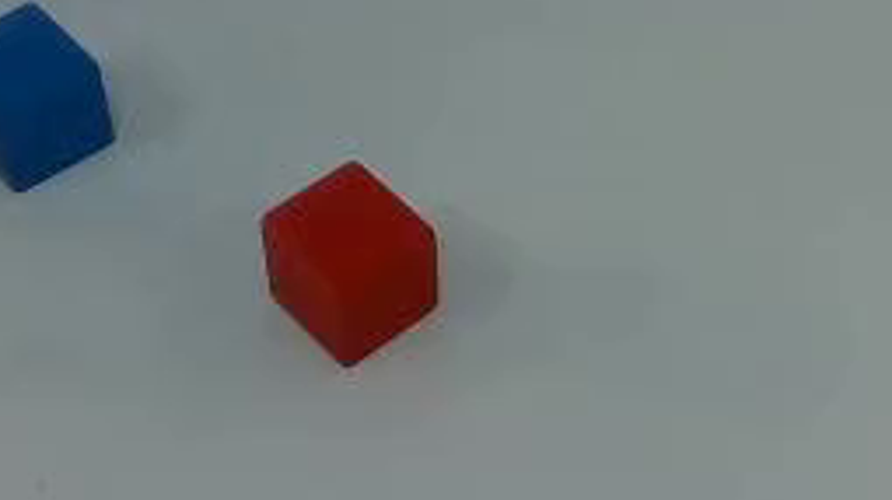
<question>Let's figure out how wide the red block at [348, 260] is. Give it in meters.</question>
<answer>0.043m</answer>
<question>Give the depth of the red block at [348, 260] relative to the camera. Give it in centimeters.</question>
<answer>47.4cm</answer>
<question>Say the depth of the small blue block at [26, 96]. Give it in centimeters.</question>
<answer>51.1cm</answer>
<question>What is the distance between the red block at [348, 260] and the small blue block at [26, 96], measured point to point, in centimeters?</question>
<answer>9.6cm</answer>
